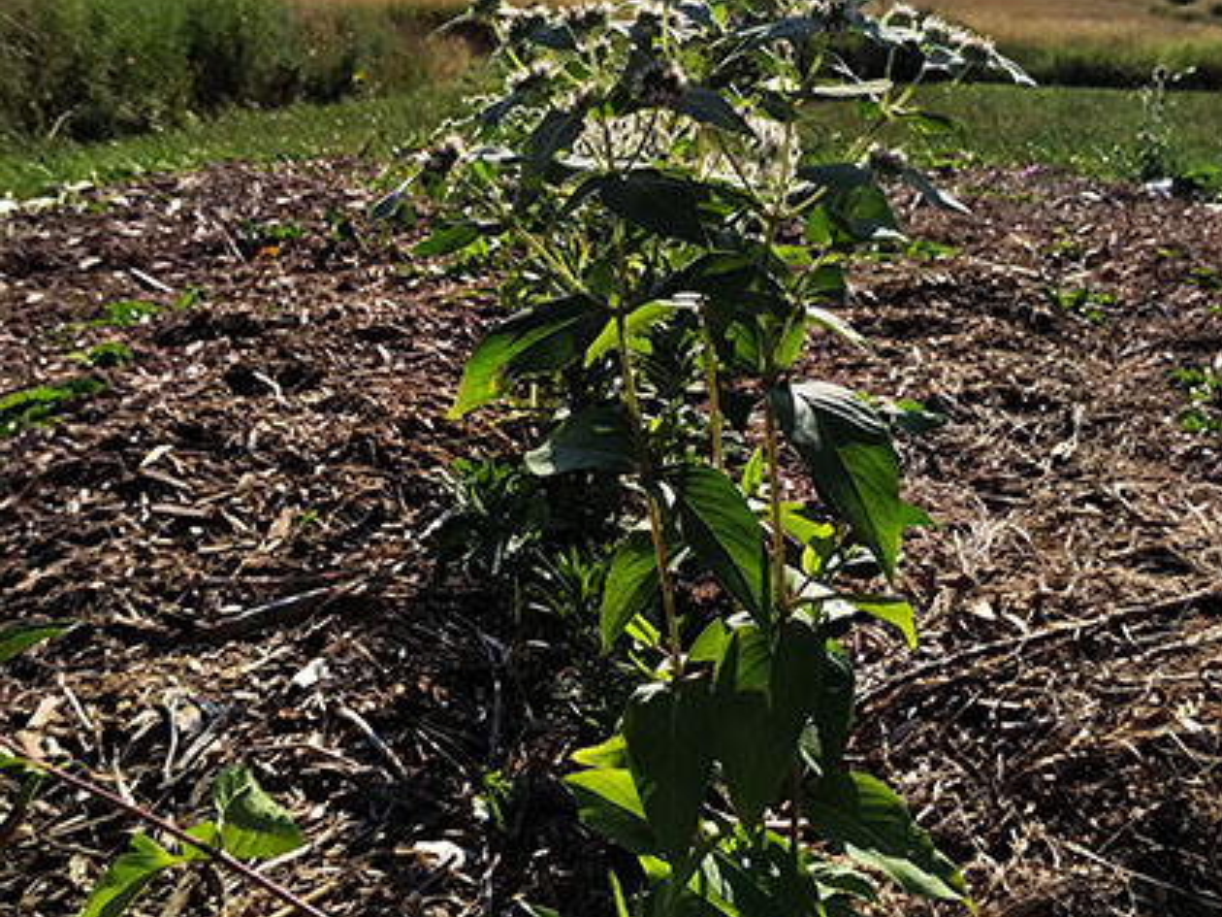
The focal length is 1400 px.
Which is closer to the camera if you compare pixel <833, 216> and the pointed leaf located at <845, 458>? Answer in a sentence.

The pointed leaf located at <845, 458> is in front.

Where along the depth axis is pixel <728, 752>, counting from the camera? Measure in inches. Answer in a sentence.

The depth is 17.1 in.

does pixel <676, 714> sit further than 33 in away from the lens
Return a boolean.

false

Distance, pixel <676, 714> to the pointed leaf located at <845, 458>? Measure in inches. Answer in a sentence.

I get 3.8 in.

